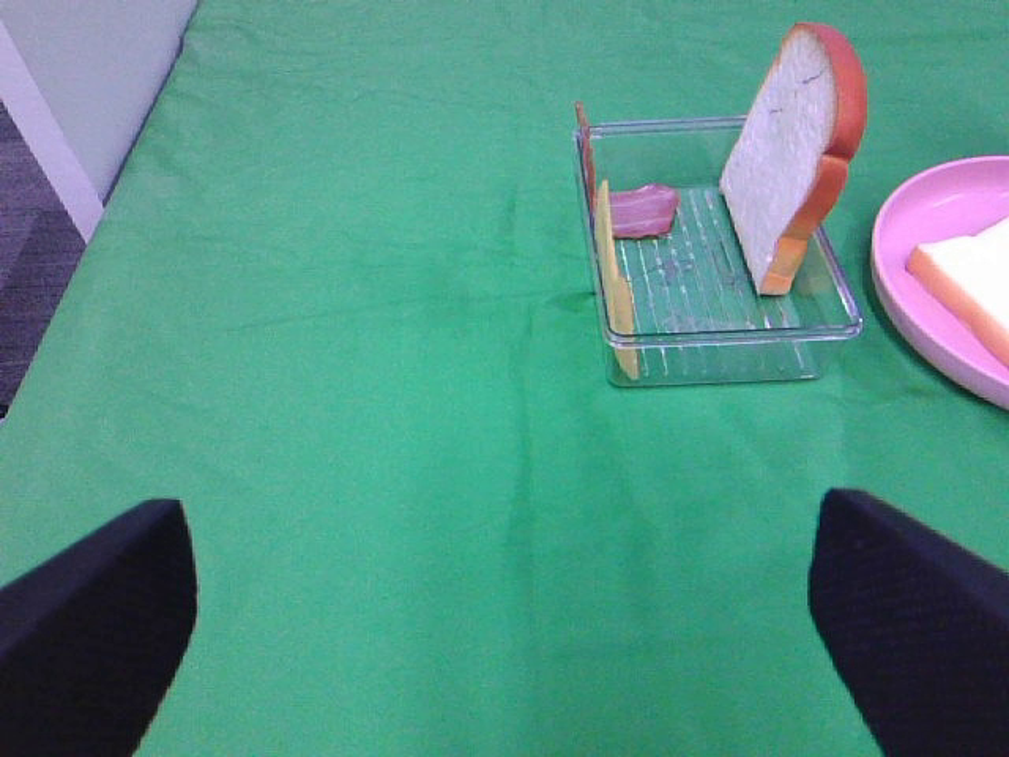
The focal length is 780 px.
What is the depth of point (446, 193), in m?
0.553
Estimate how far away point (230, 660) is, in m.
0.350
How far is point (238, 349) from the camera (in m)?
0.465
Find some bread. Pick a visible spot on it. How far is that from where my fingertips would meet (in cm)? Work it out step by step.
Where the fingertips would meet: at (501, 548), depth ~ 12.1 cm
Bread: at (785, 166), depth ~ 44.6 cm
Forward = object depth - fingertip depth = 44.6 - 12.1 = 32.5 cm
Right of the fingertips ~ 16.2 cm
Down from the fingertips ~ -13.3 cm
Total distance = sqrt(forward**2 + right**2 + down**2) = sqrt(32.5**2 + 16.2**2 + (-13.3)**2) = 38.7 cm
